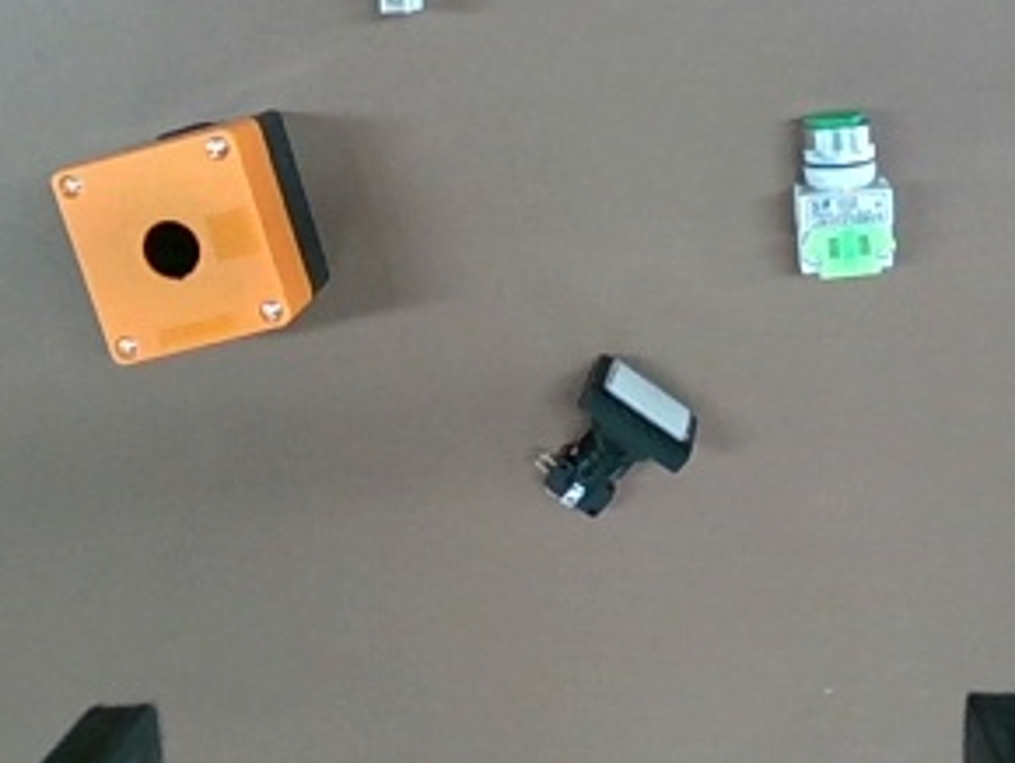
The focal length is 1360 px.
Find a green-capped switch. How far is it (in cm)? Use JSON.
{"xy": [845, 204], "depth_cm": 53.5}
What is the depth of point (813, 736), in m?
0.612
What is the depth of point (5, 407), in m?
0.581
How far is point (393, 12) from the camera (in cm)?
52.5
